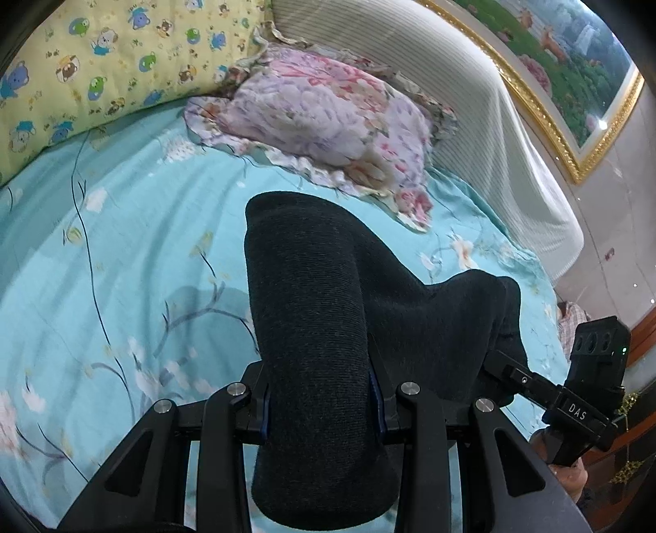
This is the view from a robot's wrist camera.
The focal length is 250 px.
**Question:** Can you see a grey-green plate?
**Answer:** no

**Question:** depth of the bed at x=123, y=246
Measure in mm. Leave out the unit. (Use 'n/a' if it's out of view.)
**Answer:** 169

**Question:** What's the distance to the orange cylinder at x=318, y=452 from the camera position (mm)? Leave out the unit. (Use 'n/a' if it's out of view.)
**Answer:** n/a

